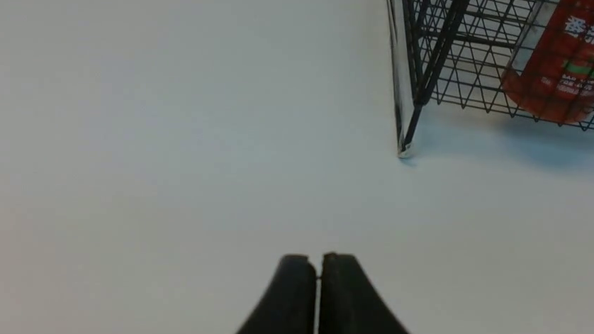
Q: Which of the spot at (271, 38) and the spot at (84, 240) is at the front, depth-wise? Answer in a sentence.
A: Looking at the spot at (271, 38) and the spot at (84, 240), what sits nearer the lens is the spot at (84, 240).
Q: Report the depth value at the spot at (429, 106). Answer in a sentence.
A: Measured from the camera, the spot at (429, 106) is 0.395 meters away.
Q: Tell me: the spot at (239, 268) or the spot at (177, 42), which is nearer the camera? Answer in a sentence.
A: Of the spot at (239, 268) and the spot at (177, 42), the camera is closer to the spot at (239, 268).
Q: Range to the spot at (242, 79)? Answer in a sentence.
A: Looking through the camera, the spot at (242, 79) is about 0.381 meters away.
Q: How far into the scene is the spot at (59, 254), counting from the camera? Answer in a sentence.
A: The spot at (59, 254) has a depth from the camera of 0.273 meters.
